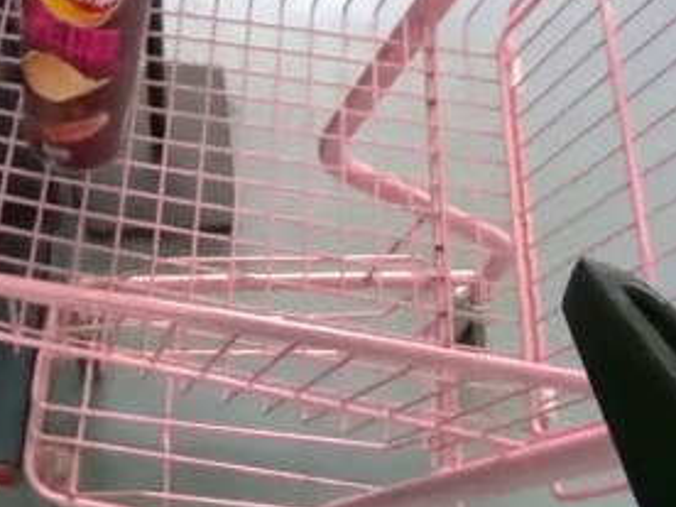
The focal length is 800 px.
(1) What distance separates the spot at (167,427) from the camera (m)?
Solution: About 0.967 meters.
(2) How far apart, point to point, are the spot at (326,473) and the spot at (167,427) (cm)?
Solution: It comes to 20.7 centimeters.
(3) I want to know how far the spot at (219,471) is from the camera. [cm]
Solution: Roughly 97.2 centimeters from the viewpoint.
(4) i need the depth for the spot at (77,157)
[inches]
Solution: 19.4 inches.
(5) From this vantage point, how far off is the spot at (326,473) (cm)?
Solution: Estimated at 100.5 centimeters.
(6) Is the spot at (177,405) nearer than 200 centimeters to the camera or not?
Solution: yes
